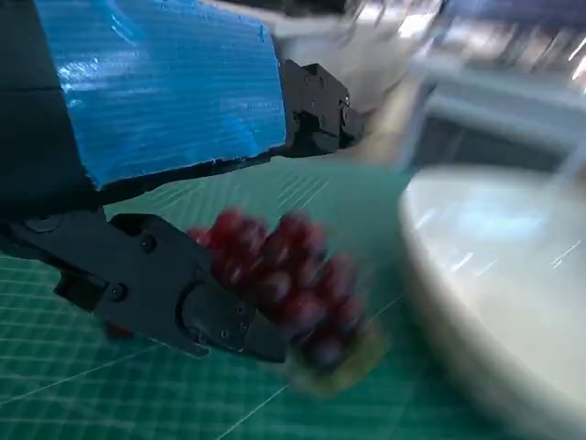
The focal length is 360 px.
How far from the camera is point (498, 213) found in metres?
0.33

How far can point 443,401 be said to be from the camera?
21.2cm

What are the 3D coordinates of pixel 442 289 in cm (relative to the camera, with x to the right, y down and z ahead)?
(8.0, 3.5, 18.9)

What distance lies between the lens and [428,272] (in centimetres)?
20.1

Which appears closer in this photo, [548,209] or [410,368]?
[410,368]

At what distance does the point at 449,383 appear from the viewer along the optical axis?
22.2cm

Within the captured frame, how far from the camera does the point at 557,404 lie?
0.15 m

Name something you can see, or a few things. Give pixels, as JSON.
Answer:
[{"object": "grapes", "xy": [283, 280]}]

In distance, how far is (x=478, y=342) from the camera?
0.17m

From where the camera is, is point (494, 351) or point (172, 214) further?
point (172, 214)

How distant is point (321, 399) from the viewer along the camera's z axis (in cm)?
20.5

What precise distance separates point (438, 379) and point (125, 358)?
0.19 metres

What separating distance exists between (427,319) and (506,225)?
177mm

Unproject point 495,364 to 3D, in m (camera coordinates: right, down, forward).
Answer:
(0.095, 0.066, 0.166)

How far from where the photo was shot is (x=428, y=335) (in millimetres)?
252

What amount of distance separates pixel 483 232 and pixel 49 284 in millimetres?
358

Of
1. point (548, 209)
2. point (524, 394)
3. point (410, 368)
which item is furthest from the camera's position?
point (548, 209)

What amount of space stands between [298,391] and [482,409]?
0.11m
